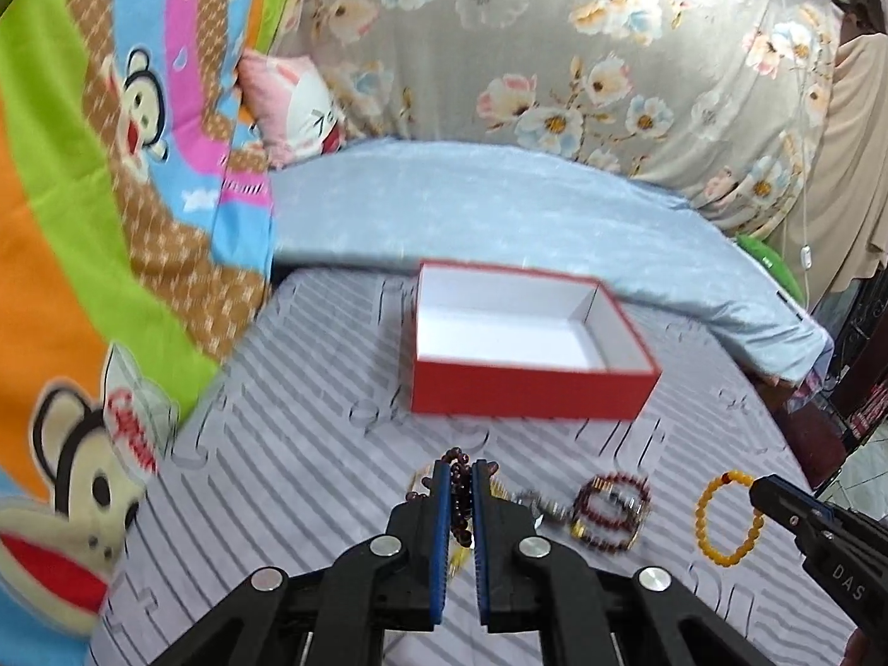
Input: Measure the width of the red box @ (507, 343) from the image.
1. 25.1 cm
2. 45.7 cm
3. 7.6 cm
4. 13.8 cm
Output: 1
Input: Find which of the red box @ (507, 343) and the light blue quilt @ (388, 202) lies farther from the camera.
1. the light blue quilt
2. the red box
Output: 1
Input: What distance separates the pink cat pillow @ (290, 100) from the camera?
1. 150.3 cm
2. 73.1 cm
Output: 2
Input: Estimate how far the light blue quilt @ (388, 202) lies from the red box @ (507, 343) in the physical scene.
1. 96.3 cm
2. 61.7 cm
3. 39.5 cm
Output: 3
